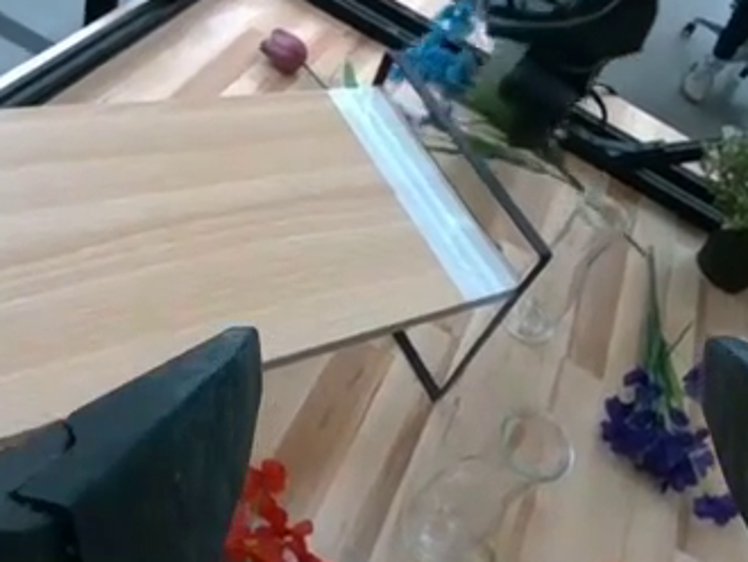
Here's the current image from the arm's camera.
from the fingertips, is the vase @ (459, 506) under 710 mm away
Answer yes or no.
Yes.
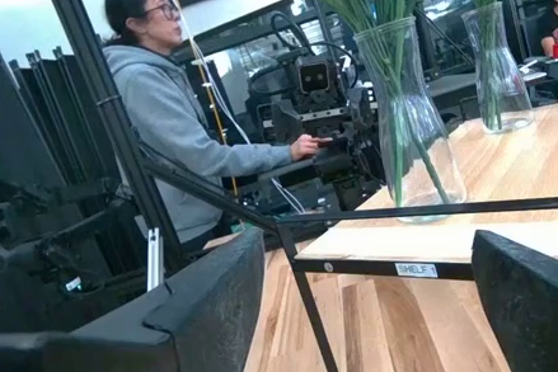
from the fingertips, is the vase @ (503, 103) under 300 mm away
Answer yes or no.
No.
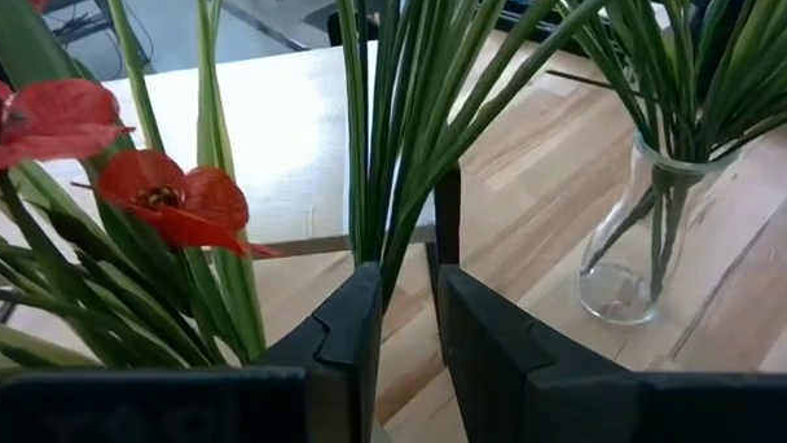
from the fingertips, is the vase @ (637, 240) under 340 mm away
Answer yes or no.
Yes.
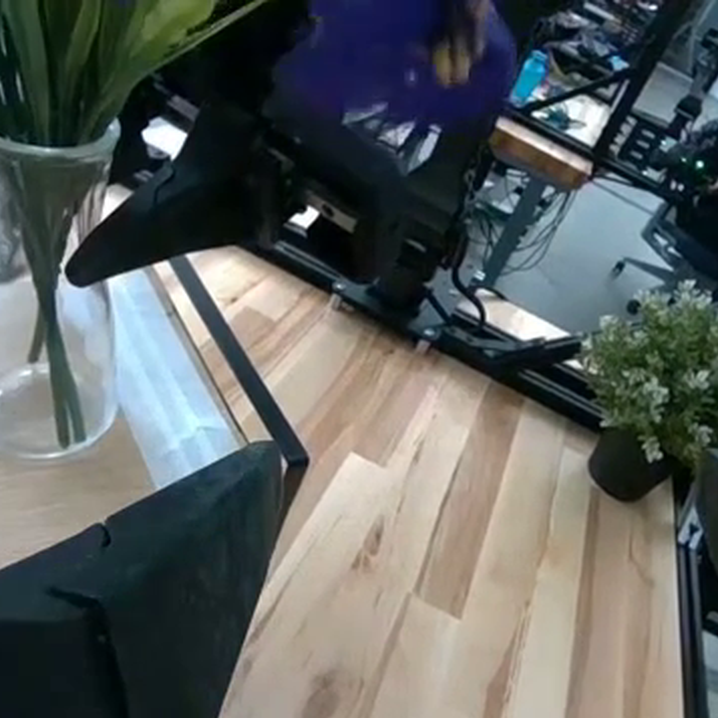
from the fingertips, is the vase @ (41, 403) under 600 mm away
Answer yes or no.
Yes.
